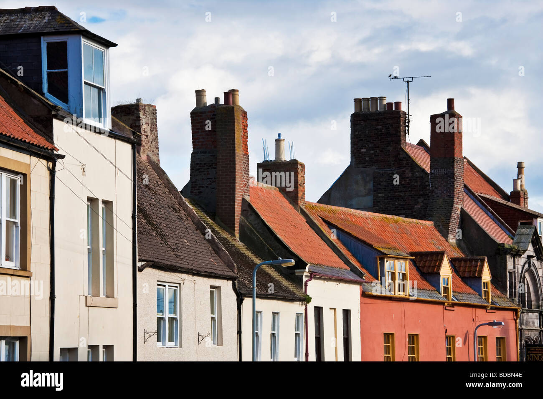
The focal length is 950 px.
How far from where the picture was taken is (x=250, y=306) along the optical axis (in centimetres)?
2869

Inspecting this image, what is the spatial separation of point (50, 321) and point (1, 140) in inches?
141

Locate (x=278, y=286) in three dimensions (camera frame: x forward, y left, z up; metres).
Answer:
(30.84, -0.24, -2.84)

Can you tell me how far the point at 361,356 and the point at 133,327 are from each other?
50.0 ft

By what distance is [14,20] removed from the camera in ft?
69.6

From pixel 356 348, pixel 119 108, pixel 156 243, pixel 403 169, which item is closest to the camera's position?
pixel 156 243

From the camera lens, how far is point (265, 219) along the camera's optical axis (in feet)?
109

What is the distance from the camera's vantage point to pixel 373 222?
4478 centimetres

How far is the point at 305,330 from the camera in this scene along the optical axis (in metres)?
31.6

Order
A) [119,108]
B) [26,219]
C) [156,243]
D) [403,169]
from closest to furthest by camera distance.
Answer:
[26,219] < [156,243] < [119,108] < [403,169]

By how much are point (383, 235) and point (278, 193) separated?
24.3ft

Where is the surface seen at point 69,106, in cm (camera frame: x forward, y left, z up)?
(2012, 427, 198)

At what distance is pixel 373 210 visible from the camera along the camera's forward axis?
50.5 m

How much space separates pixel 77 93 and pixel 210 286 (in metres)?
8.40

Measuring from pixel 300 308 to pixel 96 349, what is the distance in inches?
487

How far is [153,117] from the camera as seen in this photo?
2956 cm

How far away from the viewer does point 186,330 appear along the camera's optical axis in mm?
24828

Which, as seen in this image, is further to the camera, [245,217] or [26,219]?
[245,217]

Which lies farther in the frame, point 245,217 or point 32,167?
point 245,217

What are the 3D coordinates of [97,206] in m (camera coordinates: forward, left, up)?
(20.27, 3.70, -0.16)

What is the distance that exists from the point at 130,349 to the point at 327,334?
508 inches

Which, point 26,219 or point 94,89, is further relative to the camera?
point 94,89

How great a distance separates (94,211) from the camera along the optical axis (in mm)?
20281
